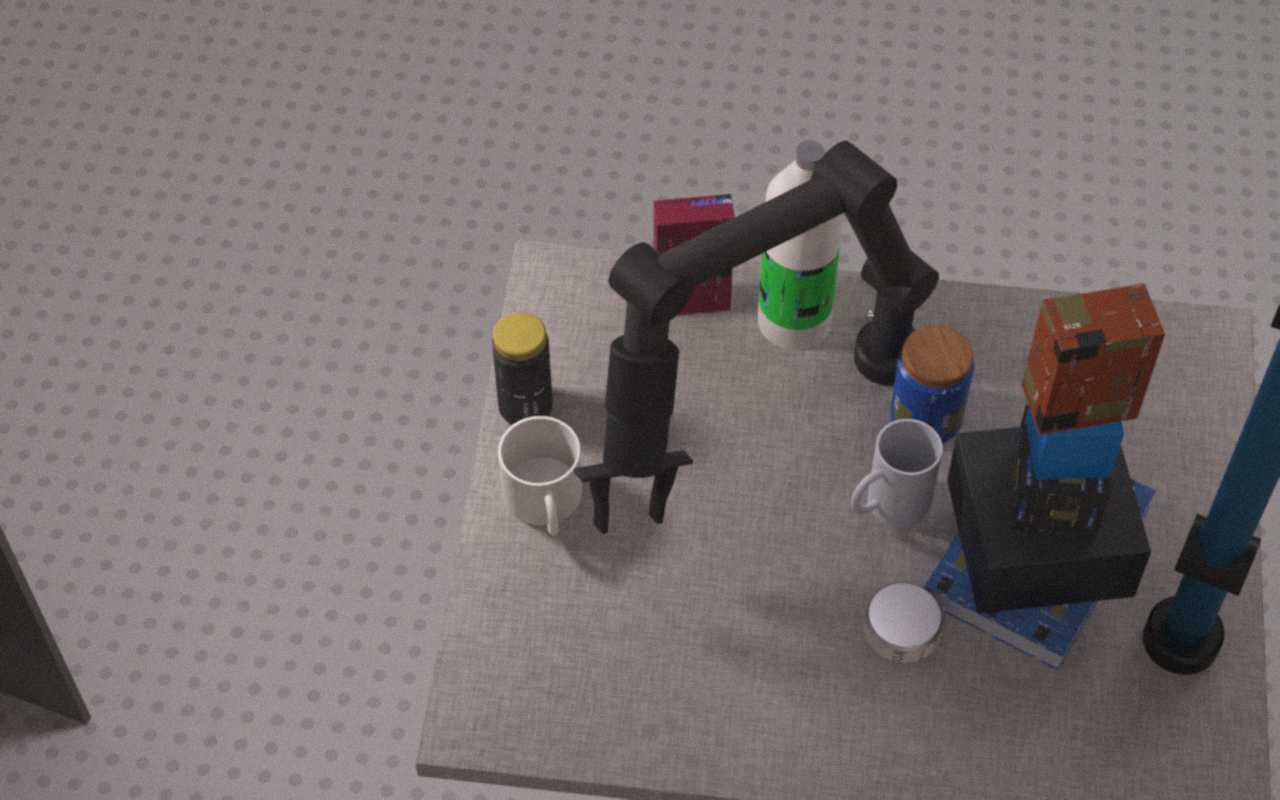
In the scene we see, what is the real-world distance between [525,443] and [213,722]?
107.2 centimetres

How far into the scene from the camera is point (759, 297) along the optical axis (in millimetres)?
2626

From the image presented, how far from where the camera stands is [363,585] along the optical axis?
3.489 meters

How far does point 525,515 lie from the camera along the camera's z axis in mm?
2501

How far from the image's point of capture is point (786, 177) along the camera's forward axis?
244.3 centimetres

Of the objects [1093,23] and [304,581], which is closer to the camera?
[304,581]

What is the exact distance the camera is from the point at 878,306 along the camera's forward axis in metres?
2.532

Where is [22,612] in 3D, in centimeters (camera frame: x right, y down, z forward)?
(-84.9, 29.2, 307.6)

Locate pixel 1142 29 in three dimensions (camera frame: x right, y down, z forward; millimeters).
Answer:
(929, -685, 4135)

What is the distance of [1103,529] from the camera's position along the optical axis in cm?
235.6

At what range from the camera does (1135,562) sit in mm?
2356

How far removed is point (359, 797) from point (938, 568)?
1195 mm

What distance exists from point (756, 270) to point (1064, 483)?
1.875ft

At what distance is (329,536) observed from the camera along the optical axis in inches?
139.32

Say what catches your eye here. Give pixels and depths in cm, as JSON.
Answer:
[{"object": "box", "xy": [1033, 555], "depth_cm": 233.9}, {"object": "jar", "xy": [522, 367], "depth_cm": 247.8}]

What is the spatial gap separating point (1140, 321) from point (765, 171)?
1.882 meters

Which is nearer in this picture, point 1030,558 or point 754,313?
point 1030,558

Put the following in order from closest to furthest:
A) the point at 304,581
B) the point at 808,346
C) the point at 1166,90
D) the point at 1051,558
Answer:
the point at 1051,558 → the point at 808,346 → the point at 304,581 → the point at 1166,90
